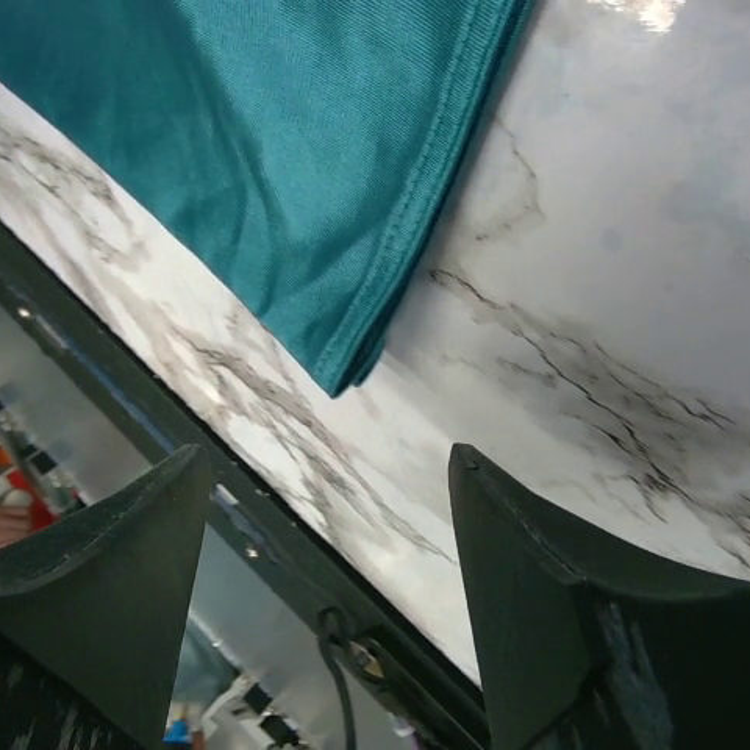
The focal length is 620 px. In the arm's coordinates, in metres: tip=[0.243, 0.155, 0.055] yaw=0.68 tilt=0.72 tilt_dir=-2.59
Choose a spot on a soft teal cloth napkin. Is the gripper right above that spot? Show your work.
Soft teal cloth napkin: pixel (291, 133)
Going straight down, the gripper lands at: (431, 365)
Error right in the picture ≈ -0.045 m
Error up in the picture ≈ 0.056 m
Picture right, in the arm's axes = (cos(yaw), sin(yaw)) = (cos(0.68), sin(0.68)) = (0.778, 0.629)
Picture up, in the arm's axes = (-sin(yaw), cos(yaw)) = (-0.629, 0.778)
Move = error right × picture right + error up × picture up = -0.045 × (0.778, 0.629) + 0.056 × (-0.629, 0.778) = (-0.070, 0.015) m
Goal = tip + move = (0.243, 0.155) + (-0.070, 0.015) = (0.173, 0.170) m
Length of the move = √((-0.070)² + 0.015²) = 0.072 m
Lined up (within 0.02 m)? 0.072 ≥ 0.02, so no
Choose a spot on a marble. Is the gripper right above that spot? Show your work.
Marble: pixel (621, 321)
Going straight down, the gripper lands at: (431, 365)
Error right in the picture ≈ 0.043 m
Error up in the picture ≈ 0.040 m
Picture right, in the arm's axes = (cos(yaw), sin(yaw)) = (cos(0.68), sin(0.68)) = (0.778, 0.629)
Picture up, in the arm's axes = (-sin(yaw), cos(yaw)) = (-0.629, 0.778)
Move = error right × picture right + error up × picture up = 0.043 × (0.778, 0.629) + 0.040 × (-0.629, 0.778) = (0.008, 0.058) m
Goal = tip + move = (0.243, 0.155) + (0.008, 0.058) = (0.251, 0.213) m
Length of the move = √(0.008² + 0.058²) = 0.059 m
Lined up (within 0.02 m)? 0.059 ≥ 0.02, so no
